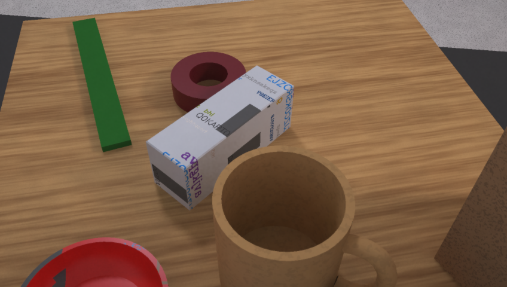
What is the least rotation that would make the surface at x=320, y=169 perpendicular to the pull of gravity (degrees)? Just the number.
90
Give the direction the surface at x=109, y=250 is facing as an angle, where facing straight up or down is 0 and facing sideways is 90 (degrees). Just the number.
69
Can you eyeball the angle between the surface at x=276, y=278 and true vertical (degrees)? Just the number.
0
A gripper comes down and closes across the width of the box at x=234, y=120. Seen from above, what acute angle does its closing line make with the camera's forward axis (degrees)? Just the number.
48
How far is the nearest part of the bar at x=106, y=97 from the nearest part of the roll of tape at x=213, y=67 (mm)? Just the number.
44
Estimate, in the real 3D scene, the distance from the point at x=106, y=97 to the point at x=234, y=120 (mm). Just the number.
133
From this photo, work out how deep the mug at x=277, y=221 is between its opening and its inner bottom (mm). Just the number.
71
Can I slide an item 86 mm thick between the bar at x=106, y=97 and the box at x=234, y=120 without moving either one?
no
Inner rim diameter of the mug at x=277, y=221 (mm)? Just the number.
62
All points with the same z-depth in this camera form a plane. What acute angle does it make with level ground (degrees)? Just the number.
44
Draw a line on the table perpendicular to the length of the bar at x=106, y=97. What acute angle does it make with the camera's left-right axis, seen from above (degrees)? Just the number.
22
